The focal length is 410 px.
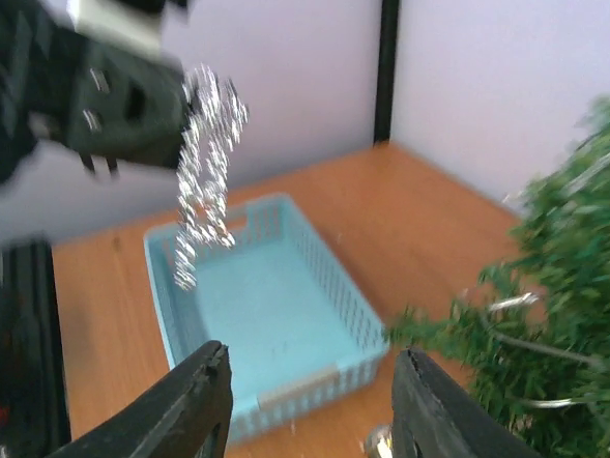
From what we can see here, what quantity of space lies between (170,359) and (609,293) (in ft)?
1.188

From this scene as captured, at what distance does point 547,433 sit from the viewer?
0.205 m

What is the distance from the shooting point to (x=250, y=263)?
2.011ft

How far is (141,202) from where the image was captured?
76.3 cm

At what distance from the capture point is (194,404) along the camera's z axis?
75mm

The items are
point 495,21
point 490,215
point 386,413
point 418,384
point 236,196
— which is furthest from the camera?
point 236,196

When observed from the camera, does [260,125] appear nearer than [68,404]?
No

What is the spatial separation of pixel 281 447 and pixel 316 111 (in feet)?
2.108

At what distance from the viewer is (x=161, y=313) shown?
1.454ft

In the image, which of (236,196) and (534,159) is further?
(236,196)

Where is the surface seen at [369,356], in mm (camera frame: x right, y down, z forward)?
(62, 123, 390)

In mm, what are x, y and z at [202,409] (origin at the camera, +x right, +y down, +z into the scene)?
(-20, 36, 81)

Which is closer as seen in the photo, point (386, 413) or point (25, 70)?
point (25, 70)

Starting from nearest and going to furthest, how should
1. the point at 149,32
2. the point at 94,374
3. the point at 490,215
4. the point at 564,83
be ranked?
the point at 149,32 → the point at 94,374 → the point at 564,83 → the point at 490,215

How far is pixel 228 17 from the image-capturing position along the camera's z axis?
2.187ft

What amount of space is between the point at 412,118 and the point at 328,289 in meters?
0.500

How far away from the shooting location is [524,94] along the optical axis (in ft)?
2.037

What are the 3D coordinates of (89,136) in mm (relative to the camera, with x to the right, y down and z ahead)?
(-112, -48, 211)

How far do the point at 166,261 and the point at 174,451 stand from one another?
53.4 cm

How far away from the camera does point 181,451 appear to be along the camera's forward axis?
0.072 meters

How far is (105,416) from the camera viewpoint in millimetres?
441

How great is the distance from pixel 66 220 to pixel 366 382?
0.586 meters

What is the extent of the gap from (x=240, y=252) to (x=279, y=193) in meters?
0.182
